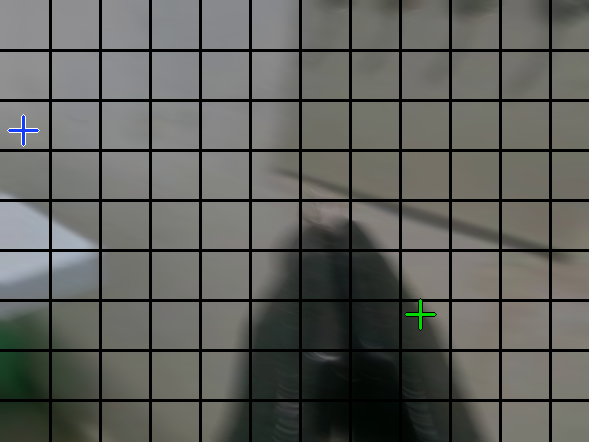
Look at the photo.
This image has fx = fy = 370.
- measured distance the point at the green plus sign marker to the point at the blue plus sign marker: 1.033 m
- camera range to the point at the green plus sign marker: 0.065 m
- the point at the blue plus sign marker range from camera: 0.842 m
